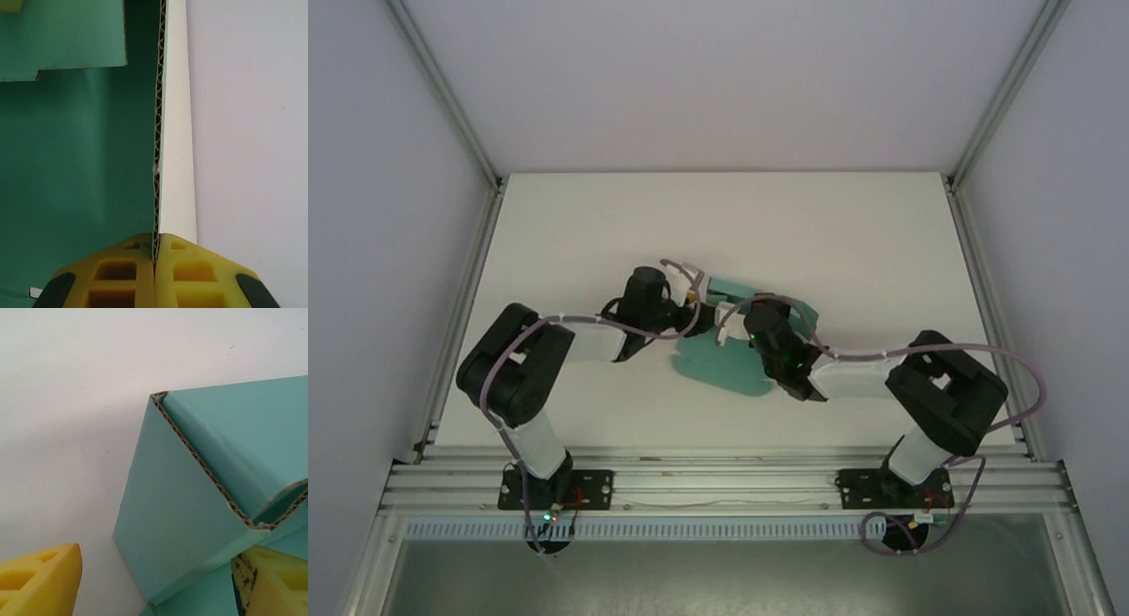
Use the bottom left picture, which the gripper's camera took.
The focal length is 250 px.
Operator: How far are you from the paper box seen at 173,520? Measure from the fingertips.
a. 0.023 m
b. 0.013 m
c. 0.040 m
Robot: a
